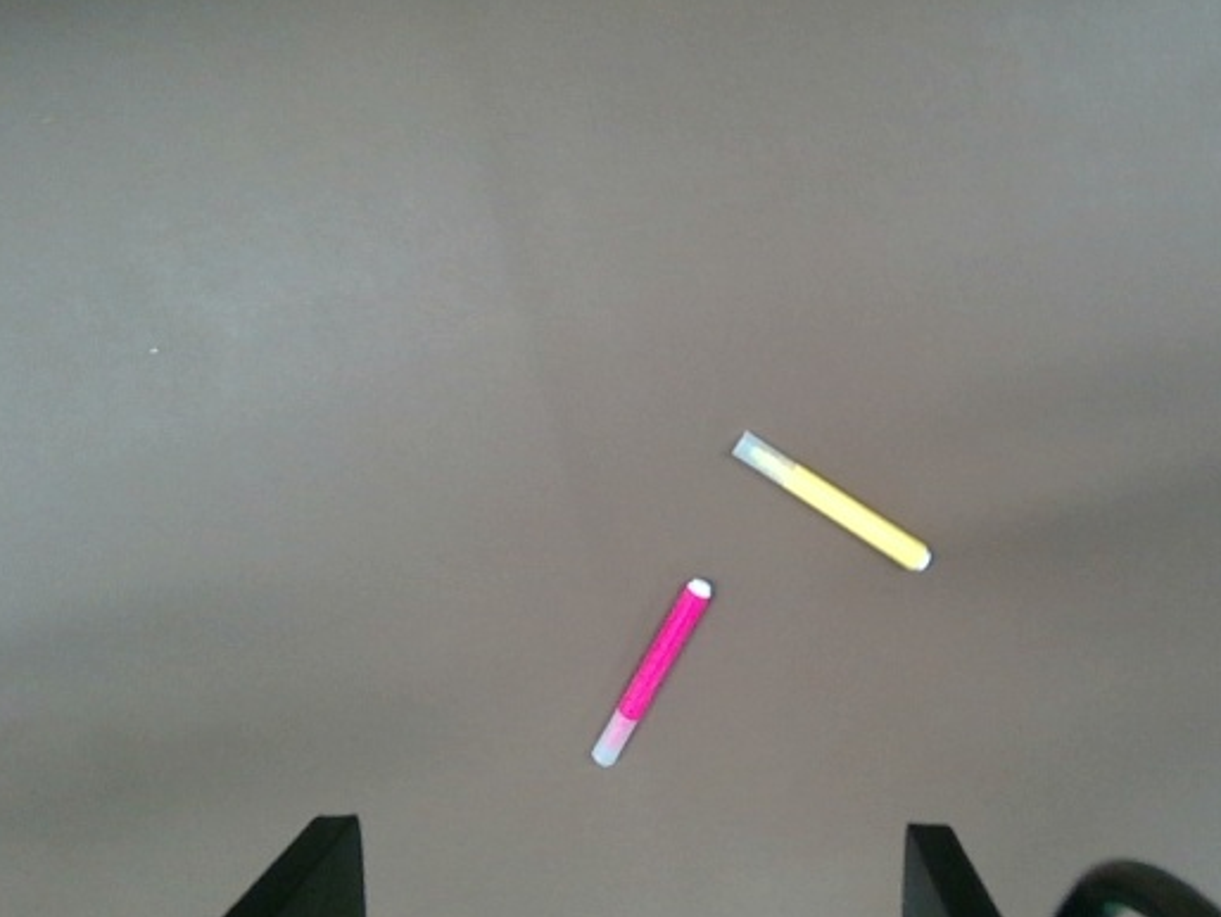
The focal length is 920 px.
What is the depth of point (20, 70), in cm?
49.5
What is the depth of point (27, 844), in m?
0.609
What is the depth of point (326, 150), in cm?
50.1
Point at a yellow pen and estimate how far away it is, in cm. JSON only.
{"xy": [868, 526], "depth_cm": 53.5}
